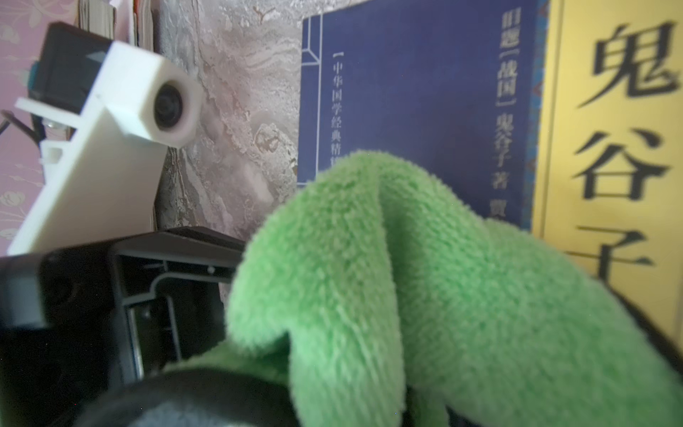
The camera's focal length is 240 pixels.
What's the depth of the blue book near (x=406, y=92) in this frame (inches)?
Its depth is about 3.6 in.
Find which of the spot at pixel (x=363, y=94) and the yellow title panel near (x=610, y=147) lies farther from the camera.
It would be the spot at pixel (x=363, y=94).
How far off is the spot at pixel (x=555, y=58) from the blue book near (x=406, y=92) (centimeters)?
approx 4.3 cm
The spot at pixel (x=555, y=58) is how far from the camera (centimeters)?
It's roughly 6.8 cm from the lens.
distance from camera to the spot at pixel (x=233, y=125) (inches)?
Its depth is about 5.9 in.
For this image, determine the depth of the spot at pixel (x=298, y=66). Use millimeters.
120 mm, roughly.
